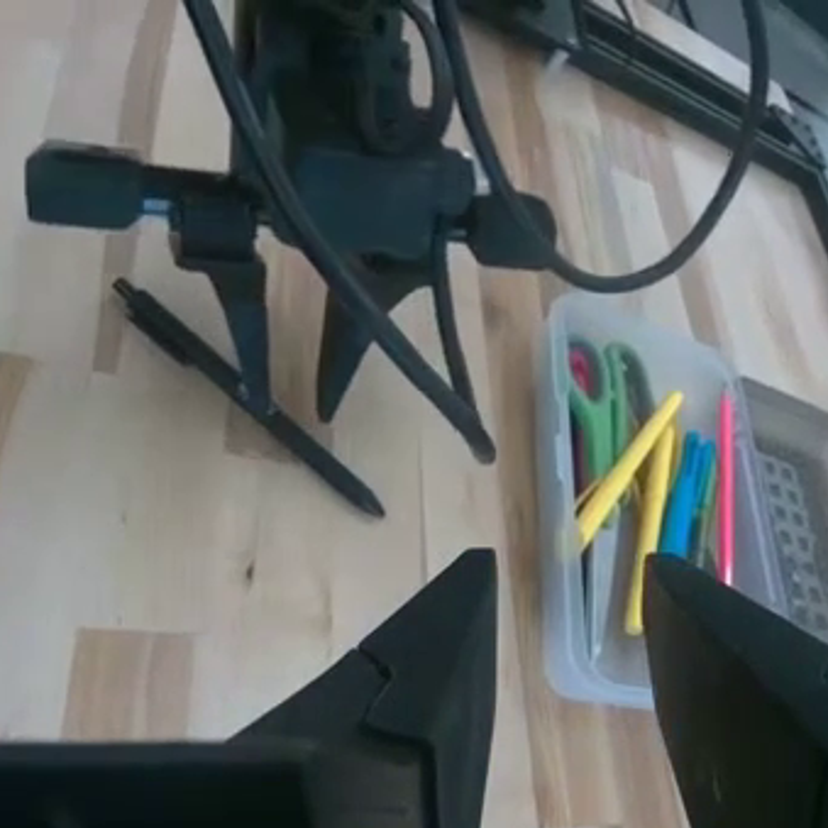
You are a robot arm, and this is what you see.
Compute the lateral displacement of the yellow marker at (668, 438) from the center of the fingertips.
right by 81 millimeters
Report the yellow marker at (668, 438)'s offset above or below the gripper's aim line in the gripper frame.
down by 95 millimeters
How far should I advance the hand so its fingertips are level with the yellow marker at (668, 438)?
approximately 317 millimeters
